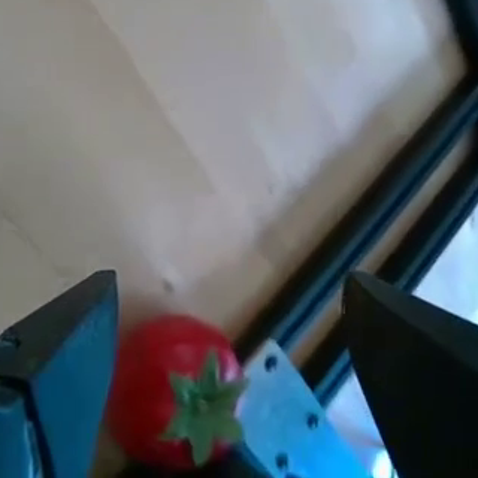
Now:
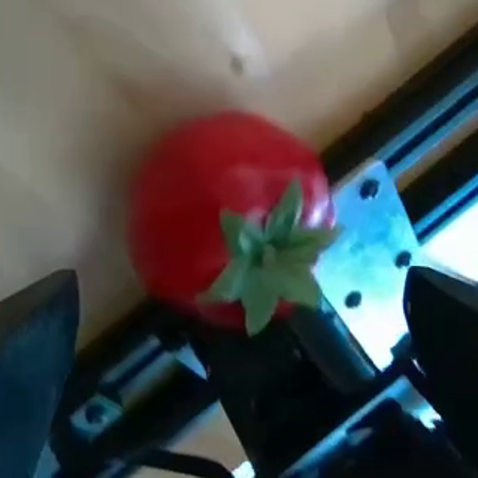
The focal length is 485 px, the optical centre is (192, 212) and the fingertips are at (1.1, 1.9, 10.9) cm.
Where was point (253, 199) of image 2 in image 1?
[188, 367]
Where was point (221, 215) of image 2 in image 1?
[169, 378]
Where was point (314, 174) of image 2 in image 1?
[226, 348]
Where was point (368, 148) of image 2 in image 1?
[265, 332]
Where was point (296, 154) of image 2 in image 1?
[214, 337]
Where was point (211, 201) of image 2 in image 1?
[162, 369]
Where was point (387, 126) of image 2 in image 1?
[275, 317]
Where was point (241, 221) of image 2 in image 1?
[182, 381]
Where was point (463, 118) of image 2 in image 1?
[323, 307]
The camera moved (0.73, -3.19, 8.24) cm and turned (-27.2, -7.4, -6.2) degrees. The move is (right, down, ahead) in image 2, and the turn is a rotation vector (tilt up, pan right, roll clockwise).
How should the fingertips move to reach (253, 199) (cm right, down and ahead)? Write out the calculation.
Same point in image 1: (188, 367)
Lens distortion: small
Without the rotation = (188, 367) rotated by (27.2, 7.4, 6.2) degrees = (247, 134)
Shift in y = 134 - 199 = -65 px
Pixels from centre = 134 - 212 = -78 px
Depth = (focal length * move down - pixels from centre * move ahead) / shift = (485 * (-3.19) - (-78) * 8.24) / (-65) = (-1547.15 - (-642.72)) / (-65) = -904.43 / (-65) = 13.9 cm
Right of the camera = (x - centre x) * depth / focal length = (253 - 192) * 13.9 / 485 = 1.7 cm
Down from the camera = (y - centre y) * depth / focal length = (199 - 212) * 13.9 / 485 = -0.4 cm
From the fingertips = (right, down, depth) - fingertips = (1.7, -0.4, 13.9) - (1.1, 1.9, 10.9) = (0.6, -2.3, 3.0) cm
Between the fingers? no
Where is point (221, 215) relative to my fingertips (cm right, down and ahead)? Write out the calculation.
Same point in image 1: (169, 378)
Lens distortion: small
Without the rotation = (169, 378) rotated by (27.2, 7.4, 6.2) degrees = (228, 141)
Shift in y = 141 - 215 = -74 px
Pixels from centre = 141 - 212 = -71 px
Depth = (focal length * move down - pixels from centre * move ahead) / shift = (485 * (-3.19) - (-71) * 8.24) / (-74) = (-1547.15 - (-585.04)) / (-74) = -962.11 / (-74) = 13.0 cm
Right of the camera = (x - centre x) * depth / focal length = (221 - 192) * 13.0 / 485 = 0.8 cm
Down from the camera = (y - centre y) * depth / focal length = (215 - 212) * 13.0 / 485 = 0.1 cm
From the fingertips = (right, down, depth) - fingertips = (0.8, 0.1, 13.0) - (1.1, 1.9, 10.9) = (-0.3, -1.8, 2.1) cm
Between the fingers? no
